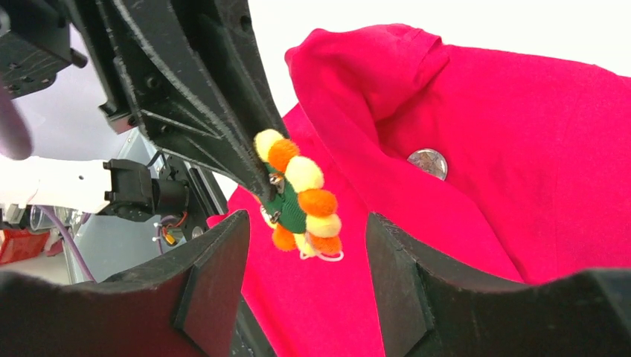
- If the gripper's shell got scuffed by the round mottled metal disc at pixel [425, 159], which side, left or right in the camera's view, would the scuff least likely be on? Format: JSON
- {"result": "left"}
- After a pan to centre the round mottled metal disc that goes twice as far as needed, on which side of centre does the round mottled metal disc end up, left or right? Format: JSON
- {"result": "left"}
